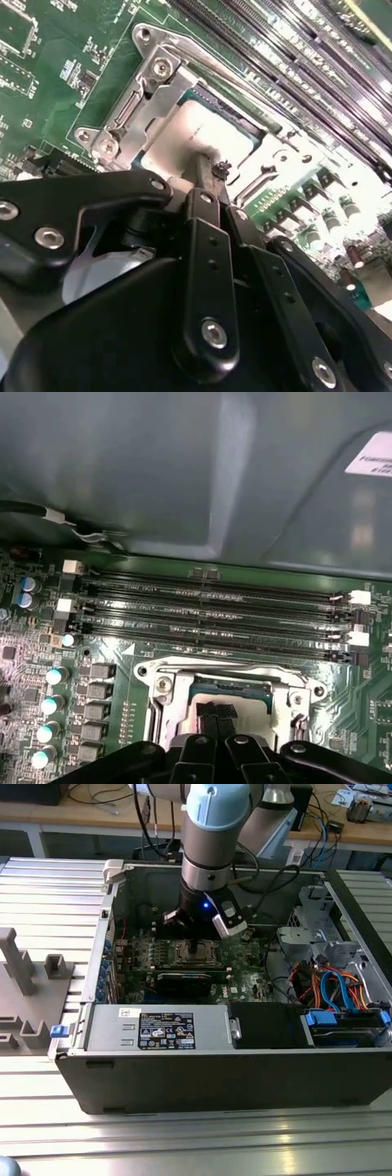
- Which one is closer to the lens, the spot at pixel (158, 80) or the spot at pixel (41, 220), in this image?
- The spot at pixel (41, 220)
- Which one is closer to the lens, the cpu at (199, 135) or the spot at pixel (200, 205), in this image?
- The spot at pixel (200, 205)
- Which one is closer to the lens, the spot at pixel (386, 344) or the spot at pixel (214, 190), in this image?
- The spot at pixel (386, 344)
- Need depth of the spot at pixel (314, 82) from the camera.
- 14 cm
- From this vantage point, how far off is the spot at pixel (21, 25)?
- 13 cm
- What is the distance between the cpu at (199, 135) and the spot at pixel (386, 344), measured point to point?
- 10 cm
